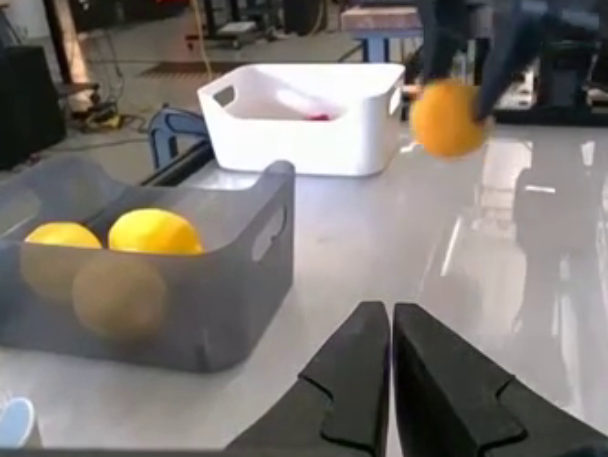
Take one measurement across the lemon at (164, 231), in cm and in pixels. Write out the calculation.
Real size: about 5.8 cm
Endpoints: (110, 231), (196, 231)
Size in the image = 196 - 110 = 86 px
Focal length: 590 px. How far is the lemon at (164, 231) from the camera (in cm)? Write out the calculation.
Depth = focal length * real size / size in the image = 590 * 5.8 / 86 = 39.8 cm
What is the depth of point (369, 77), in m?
0.65
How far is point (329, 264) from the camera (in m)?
0.44
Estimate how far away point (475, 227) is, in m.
0.47
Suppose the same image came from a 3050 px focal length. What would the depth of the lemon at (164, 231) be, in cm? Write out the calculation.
Depth = focal length * real size / size in the image = 3050 * 5.8 / 86 = 205.7 cm
